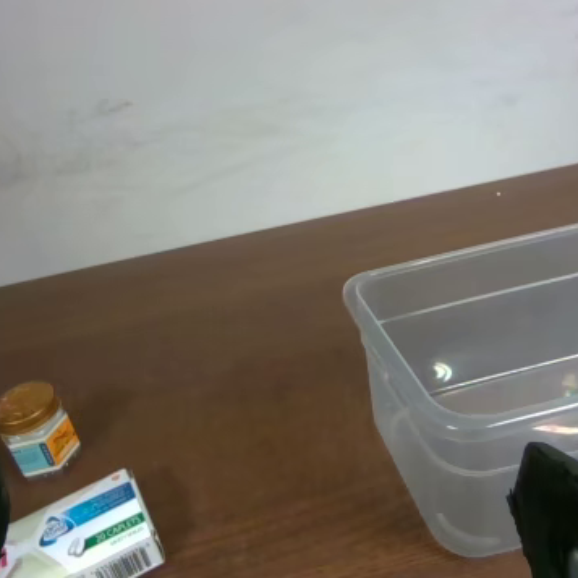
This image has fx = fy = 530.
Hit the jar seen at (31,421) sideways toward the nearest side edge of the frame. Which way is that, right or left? left
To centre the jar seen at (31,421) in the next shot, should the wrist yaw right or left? left
